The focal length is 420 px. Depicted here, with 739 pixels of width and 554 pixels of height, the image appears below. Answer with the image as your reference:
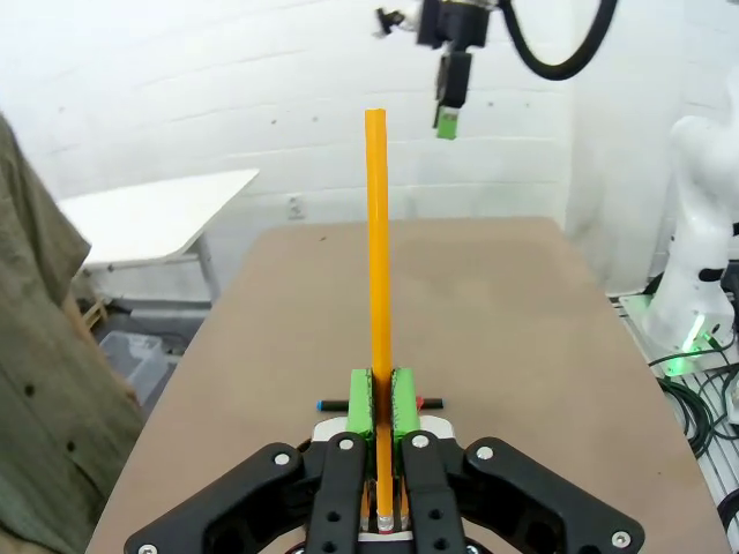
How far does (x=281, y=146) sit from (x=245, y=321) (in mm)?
1322

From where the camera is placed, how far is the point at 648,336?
2.071 feet

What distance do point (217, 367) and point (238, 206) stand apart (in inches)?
59.98

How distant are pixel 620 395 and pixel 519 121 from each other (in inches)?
54.09

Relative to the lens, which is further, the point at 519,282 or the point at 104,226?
the point at 104,226

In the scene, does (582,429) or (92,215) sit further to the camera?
(92,215)

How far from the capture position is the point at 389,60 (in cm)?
146.5

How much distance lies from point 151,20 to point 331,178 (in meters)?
1.12

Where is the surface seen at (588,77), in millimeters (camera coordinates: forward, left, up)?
(1342, -852, 798)

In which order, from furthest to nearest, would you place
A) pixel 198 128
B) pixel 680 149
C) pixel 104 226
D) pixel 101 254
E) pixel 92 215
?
pixel 198 128, pixel 92 215, pixel 104 226, pixel 101 254, pixel 680 149

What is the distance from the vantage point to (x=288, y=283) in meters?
0.64

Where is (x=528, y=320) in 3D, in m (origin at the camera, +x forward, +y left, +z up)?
(0.517, -0.206, -0.048)

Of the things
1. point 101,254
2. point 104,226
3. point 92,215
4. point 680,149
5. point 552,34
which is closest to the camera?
point 680,149

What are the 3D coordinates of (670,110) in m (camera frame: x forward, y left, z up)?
(1.329, -1.261, 0.725)

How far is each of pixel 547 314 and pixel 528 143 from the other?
4.075 ft

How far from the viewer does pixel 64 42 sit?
1.43 metres

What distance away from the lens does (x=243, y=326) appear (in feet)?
1.83

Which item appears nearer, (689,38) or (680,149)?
(680,149)

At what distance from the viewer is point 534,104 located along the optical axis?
144.7 centimetres

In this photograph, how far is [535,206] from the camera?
5.515 feet

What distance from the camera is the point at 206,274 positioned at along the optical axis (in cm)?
110.9

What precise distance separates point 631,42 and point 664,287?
4.160ft

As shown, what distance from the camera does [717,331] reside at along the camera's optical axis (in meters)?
0.56
